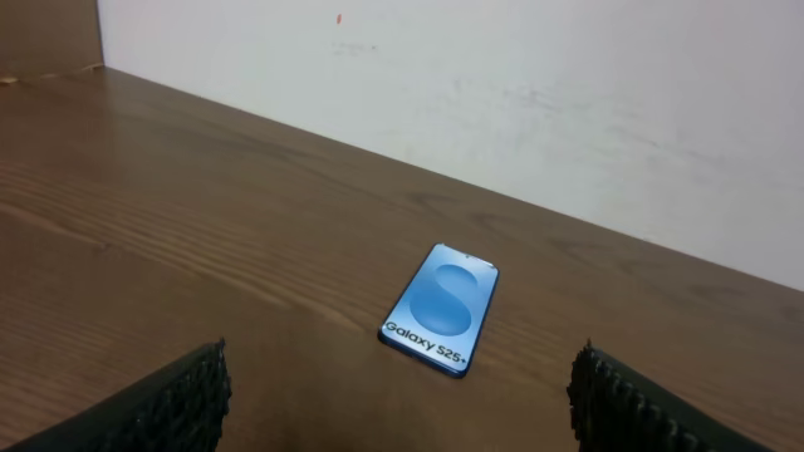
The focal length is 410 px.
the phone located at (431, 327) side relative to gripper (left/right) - Right.
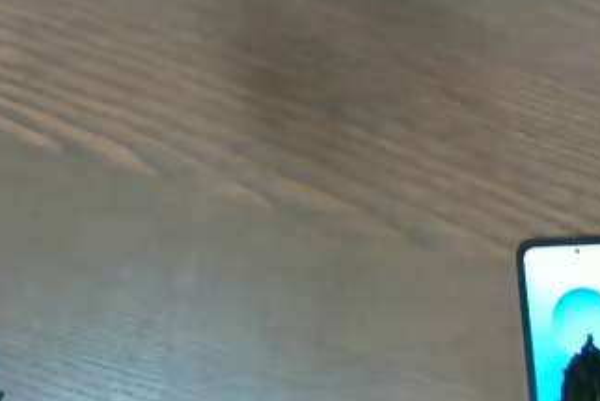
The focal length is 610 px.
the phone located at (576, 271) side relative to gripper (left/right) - Right.
